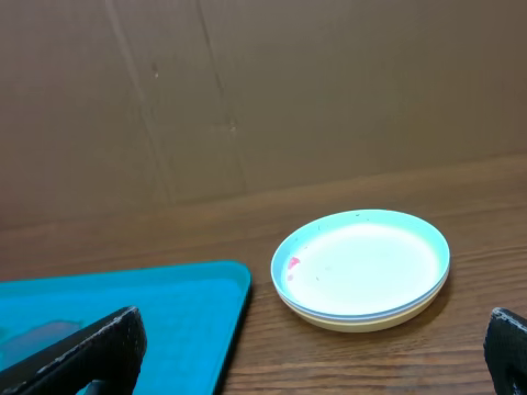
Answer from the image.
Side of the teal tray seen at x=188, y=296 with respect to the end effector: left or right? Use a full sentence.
Relative to my fingers, the teal tray seen at x=188, y=296 is on my left.
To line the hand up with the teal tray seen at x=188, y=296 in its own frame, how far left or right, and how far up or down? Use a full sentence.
In the gripper's frame, pointing the fingers straight at the teal tray seen at x=188, y=296 calls for a shift of 14.4 cm to the left and 20.2 cm down.
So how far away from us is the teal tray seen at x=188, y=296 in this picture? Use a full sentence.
The camera sees the teal tray seen at x=188, y=296 at a depth of 40.6 cm.
